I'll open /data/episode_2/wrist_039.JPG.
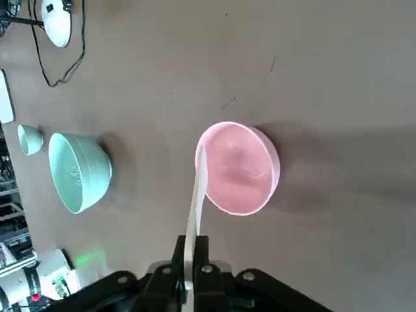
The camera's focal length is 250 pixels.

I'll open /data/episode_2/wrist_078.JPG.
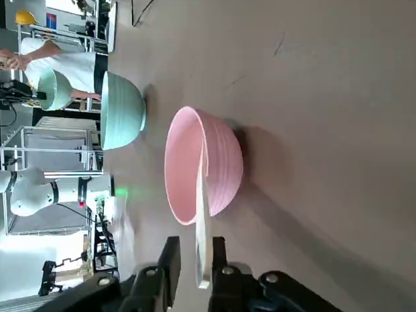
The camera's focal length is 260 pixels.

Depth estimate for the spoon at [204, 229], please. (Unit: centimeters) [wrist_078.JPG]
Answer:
14.8 cm
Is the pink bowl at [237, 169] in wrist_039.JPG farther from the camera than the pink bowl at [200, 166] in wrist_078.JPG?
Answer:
yes
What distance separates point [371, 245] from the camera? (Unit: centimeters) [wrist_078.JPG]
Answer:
14.8 cm
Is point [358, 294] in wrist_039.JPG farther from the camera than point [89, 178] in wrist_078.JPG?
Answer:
no
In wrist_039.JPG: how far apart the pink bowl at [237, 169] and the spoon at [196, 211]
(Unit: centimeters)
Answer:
20.7 cm
